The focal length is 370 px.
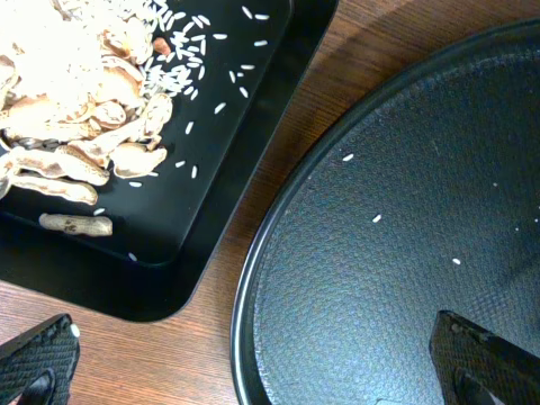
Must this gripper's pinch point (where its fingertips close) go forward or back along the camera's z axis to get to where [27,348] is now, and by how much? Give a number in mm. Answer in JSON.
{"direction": "back", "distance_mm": 22}

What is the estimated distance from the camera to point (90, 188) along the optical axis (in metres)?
0.19

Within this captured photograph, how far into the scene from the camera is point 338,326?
0.806 feet

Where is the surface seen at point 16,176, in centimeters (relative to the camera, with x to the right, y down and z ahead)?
(-13.2, -1.4, 18.4)

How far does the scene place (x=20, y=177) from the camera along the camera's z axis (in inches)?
7.25

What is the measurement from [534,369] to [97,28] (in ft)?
0.66

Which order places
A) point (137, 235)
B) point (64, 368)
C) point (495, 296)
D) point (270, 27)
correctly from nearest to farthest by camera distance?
point (64, 368)
point (270, 27)
point (137, 235)
point (495, 296)

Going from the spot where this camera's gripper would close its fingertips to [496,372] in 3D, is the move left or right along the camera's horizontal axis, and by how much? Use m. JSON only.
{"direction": "right", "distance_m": 0.049}

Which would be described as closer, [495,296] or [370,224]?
[370,224]

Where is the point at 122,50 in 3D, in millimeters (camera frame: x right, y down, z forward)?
(-72, -74, 175)

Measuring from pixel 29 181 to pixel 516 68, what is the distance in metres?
0.28

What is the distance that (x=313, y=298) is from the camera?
23.5cm

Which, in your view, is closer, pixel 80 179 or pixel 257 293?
pixel 80 179

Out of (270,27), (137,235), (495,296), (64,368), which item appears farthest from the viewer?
(495,296)

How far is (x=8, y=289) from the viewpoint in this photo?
0.671 feet

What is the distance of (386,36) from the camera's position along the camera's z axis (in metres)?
0.20

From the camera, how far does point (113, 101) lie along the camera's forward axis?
0.18m

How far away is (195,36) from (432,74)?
0.429 ft

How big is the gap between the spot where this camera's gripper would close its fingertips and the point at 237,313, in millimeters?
129

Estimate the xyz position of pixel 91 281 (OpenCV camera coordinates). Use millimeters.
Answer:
(-92, 41, 183)

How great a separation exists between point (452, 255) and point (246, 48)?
0.18 meters

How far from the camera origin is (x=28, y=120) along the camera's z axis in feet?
0.57

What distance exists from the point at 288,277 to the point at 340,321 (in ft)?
0.17

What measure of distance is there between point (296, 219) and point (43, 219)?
0.464 feet

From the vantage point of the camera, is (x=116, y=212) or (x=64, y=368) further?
(x=116, y=212)

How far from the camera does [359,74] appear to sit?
0.20m

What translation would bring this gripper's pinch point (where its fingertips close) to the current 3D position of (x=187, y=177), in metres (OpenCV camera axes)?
(-0.041, -0.048, 0.106)
